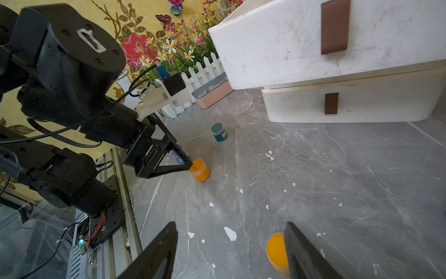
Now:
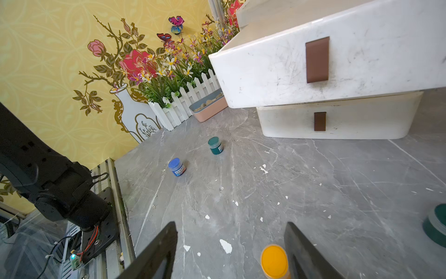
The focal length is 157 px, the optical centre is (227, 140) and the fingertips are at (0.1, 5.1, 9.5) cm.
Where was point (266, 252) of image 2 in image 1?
[272, 240]
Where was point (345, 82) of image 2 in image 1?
[366, 51]
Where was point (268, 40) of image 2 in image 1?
[276, 3]
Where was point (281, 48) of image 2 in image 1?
[291, 13]
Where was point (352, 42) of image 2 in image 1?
[378, 1]
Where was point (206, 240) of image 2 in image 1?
[210, 228]
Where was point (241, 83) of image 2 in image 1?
[245, 59]
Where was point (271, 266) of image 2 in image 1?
[277, 255]
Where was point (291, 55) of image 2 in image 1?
[304, 21]
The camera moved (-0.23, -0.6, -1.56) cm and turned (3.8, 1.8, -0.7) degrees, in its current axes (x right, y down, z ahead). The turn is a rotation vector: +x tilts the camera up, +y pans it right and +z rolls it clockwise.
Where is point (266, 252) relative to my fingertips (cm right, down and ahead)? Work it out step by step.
In image 1: (272, 240)
Lens distortion: small
Without the rotation = (272, 240) rotated by (-3.8, -1.8, 0.7) degrees = (267, 255)
Parallax in y = 255 − 252 = 3 px, too small to triangulate
Depth by eye ≈ 19.1 cm
Right of the camera ≈ 4.7 cm
Down from the camera ≈ 12.7 cm
From the fingertips = (right, down, depth) − fingertips = (4.7, 12.7, 19.1) − (0.1, 5.1, 9.5) = (4.6, 7.6, 9.6) cm
Would the fingertips close on that exact spot? no
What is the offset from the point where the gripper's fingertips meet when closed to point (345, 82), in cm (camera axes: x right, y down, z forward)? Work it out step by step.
In image 1: (366, 51)
Lens distortion: small, but non-square pixels can throw off triangulation
Depth by eye ≈ 16.3 cm
Right of the camera ≈ 12.2 cm
Down from the camera ≈ -5.7 cm
From the fingertips = (right, down, depth) − fingertips = (12.2, -5.7, 16.3) − (0.1, 5.1, 9.5) = (12.1, -10.8, 6.8) cm
Would the fingertips close on that exact spot? no
